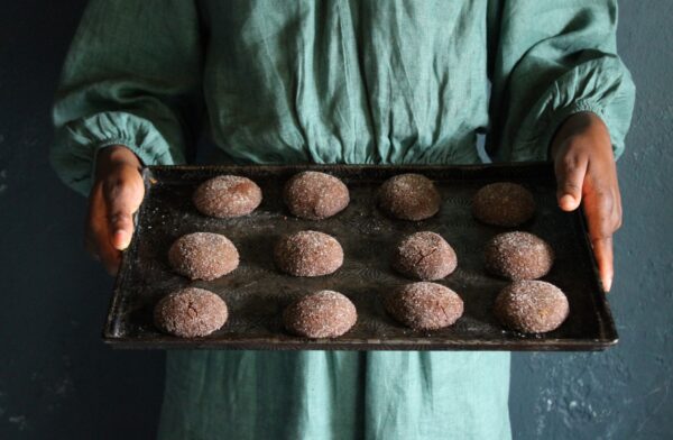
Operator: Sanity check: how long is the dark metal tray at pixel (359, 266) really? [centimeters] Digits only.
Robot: 39.0
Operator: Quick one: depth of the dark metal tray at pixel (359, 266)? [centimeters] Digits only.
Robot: 104.7
